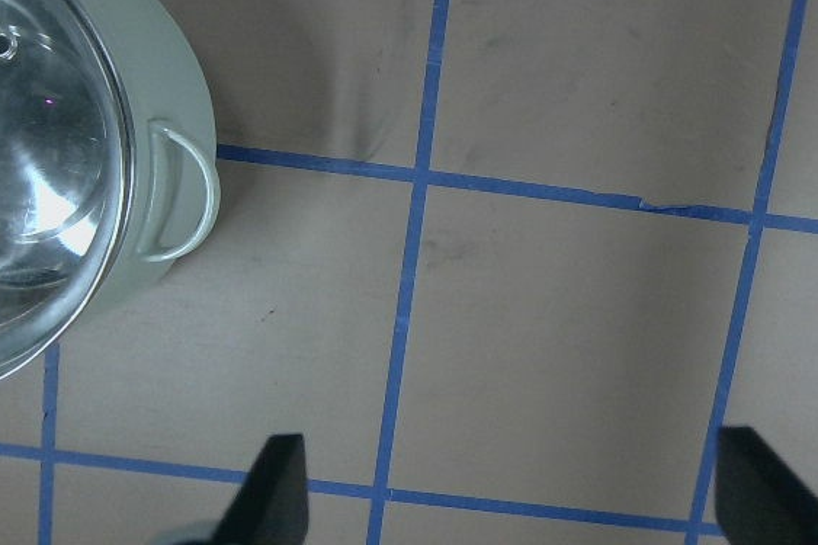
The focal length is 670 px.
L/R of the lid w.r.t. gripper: left
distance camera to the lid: 415 millimeters
